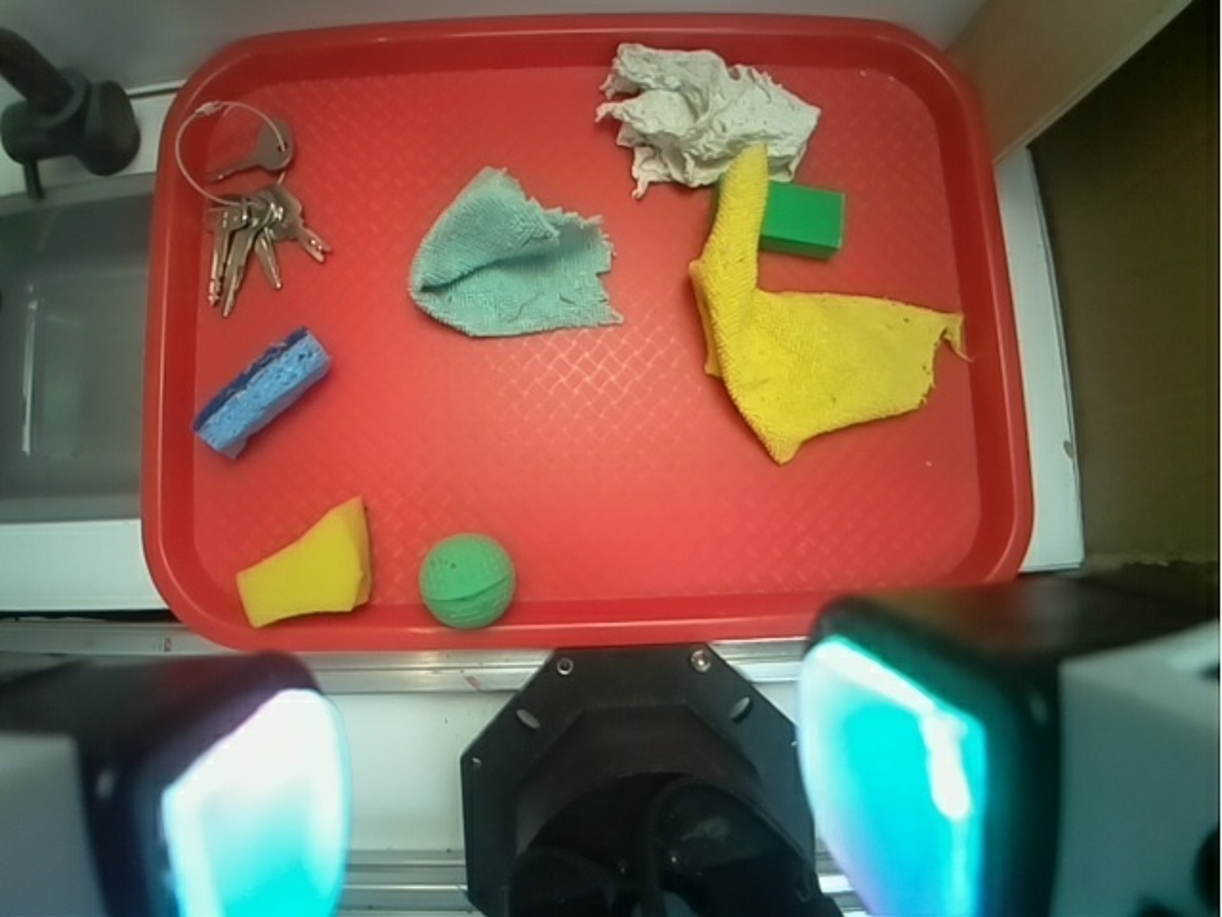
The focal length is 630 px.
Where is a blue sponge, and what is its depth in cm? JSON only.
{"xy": [260, 388], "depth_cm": 27.5}
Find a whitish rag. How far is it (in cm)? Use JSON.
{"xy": [701, 113], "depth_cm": 28.4}
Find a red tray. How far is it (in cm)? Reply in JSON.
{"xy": [575, 516], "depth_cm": 29.0}
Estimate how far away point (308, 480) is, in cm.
28.9
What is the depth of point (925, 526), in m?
0.292
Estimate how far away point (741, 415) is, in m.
0.295
